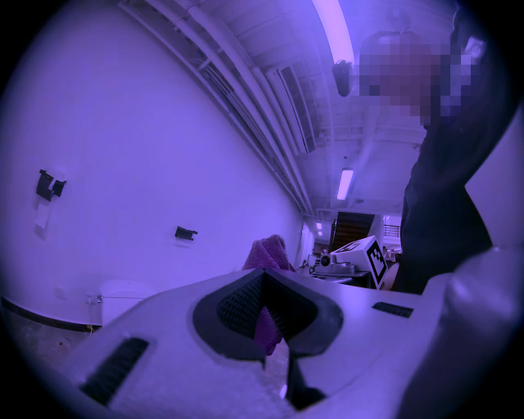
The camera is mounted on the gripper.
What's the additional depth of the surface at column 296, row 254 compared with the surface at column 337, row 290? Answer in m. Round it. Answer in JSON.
{"result_m": 4.3}
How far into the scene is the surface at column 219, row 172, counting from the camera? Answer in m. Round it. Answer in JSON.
{"result_m": 1.3}
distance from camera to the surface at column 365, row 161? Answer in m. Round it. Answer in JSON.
{"result_m": 1.7}
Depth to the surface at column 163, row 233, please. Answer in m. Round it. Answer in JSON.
{"result_m": 0.9}
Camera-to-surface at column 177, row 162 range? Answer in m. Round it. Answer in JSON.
{"result_m": 0.9}
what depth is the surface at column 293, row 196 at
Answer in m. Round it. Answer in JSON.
{"result_m": 3.1}
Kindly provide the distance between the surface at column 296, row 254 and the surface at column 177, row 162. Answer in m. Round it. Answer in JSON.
{"result_m": 4.5}
